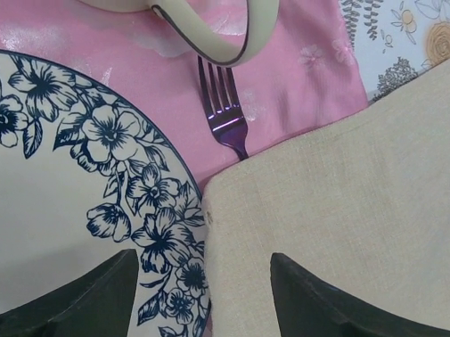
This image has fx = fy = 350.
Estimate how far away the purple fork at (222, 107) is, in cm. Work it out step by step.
Physical size ≈ 2.2 cm
Edges: (205, 113), (238, 103)
Size in pixels = √((238 − 205)² + (113 − 103)²) = 34 px
Depth = focal length × physical size ÷ size in pixels = 350 × 2.2 ÷ 34 = 22.6 cm
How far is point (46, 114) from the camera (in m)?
0.175
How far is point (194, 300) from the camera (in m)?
0.204
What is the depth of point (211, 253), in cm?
20.8
